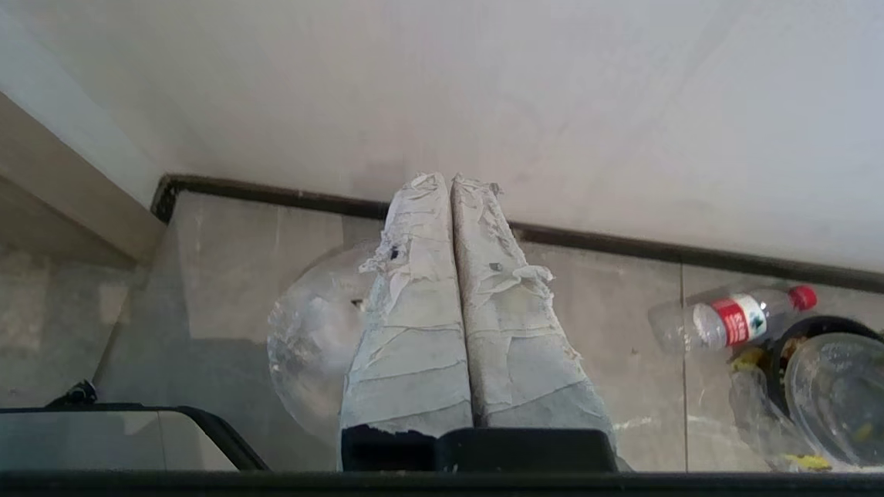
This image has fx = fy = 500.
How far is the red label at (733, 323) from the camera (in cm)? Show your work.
Real span ≈ 6.0 cm
Opposite edges: (724, 299), (740, 342)
Span in pixels = sqrt((740 - 724)^2 + (342 - 299)^2) = 46 px
Distance from the camera = focal length * real span / span in pixels = 500 * 6.0 / 46 = 65.2 cm
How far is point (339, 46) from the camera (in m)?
0.46
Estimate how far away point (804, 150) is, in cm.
48.1
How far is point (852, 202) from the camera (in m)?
0.55
